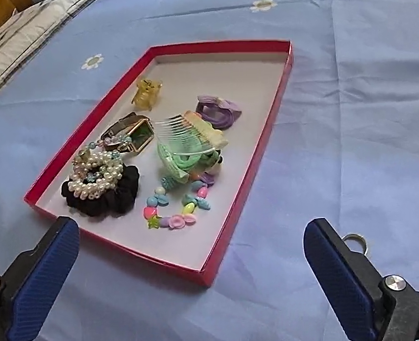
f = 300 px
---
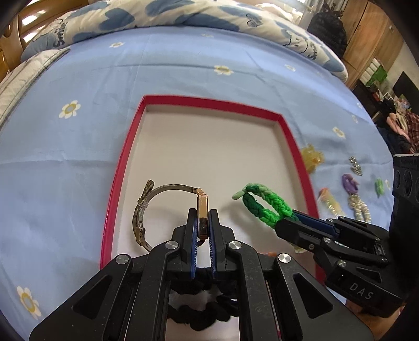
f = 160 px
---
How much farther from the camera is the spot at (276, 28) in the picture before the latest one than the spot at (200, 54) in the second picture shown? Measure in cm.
6.6
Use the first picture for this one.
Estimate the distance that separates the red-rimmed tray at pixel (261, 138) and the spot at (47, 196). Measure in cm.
23.2
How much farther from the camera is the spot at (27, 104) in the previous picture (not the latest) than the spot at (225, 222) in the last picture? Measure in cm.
32.0
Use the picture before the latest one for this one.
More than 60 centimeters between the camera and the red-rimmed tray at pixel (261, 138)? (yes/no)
No
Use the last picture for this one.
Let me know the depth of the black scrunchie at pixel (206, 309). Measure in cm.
9.6
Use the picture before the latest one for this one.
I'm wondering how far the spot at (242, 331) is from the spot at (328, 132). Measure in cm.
18.7
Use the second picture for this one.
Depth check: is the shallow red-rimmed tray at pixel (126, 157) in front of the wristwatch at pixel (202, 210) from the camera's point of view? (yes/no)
No
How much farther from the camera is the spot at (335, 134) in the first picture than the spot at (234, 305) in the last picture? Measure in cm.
16.4
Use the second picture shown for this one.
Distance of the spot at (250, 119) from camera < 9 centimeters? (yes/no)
No
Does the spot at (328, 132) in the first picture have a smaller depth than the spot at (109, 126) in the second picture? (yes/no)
No
